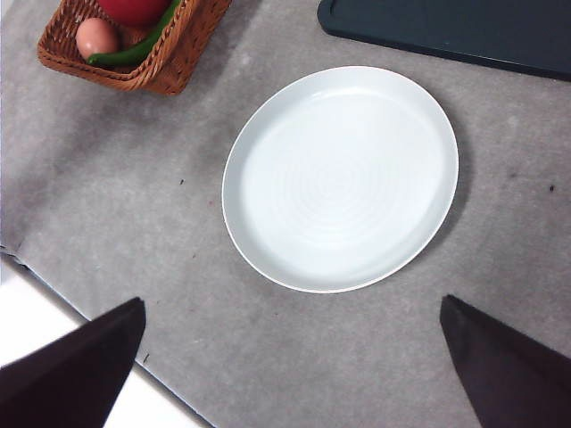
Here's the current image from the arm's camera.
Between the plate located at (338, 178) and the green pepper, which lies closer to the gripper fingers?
the plate
